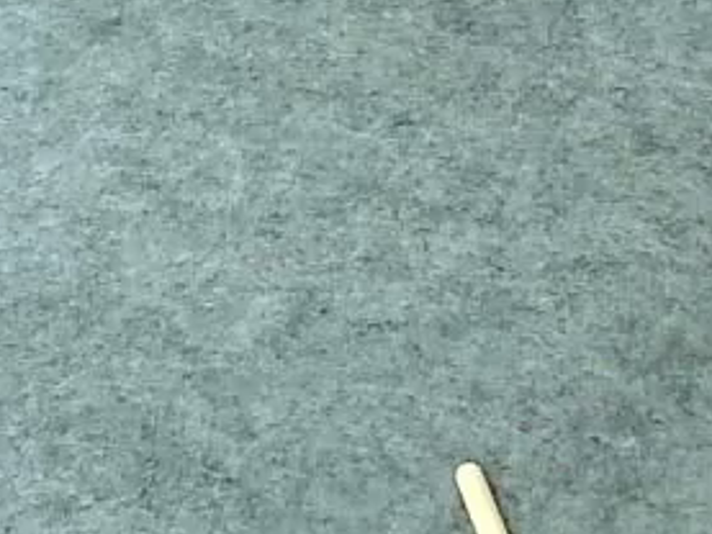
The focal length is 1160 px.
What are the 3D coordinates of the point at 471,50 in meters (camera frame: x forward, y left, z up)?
(0.304, -0.029, 0.055)

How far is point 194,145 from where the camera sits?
291mm

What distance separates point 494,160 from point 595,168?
24 millimetres

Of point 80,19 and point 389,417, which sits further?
point 80,19

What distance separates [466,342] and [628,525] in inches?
2.07

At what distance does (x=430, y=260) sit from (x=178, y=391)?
0.209ft

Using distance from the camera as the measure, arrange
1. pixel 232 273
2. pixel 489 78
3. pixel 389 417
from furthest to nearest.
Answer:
pixel 489 78
pixel 232 273
pixel 389 417

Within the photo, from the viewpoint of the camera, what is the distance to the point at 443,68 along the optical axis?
0.301 m

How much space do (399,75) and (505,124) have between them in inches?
1.24

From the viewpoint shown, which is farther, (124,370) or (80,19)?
(80,19)

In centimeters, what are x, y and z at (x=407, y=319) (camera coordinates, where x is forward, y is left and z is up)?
(25.4, -1.1, -1.2)

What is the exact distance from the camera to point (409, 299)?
257 mm

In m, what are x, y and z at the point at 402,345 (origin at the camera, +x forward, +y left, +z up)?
(0.250, -0.010, -0.017)

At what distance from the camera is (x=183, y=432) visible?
0.790 feet

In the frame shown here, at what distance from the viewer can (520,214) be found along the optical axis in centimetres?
27.0

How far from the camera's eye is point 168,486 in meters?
0.234

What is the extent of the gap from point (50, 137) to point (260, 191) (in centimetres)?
5.8

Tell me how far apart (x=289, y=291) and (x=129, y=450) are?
2.00 inches

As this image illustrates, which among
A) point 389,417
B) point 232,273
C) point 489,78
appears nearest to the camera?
point 389,417

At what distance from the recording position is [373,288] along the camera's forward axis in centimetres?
26.0

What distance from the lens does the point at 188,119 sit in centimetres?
29.6

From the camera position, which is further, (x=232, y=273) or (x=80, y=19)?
(x=80, y=19)

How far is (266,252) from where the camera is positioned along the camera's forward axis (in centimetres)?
26.9
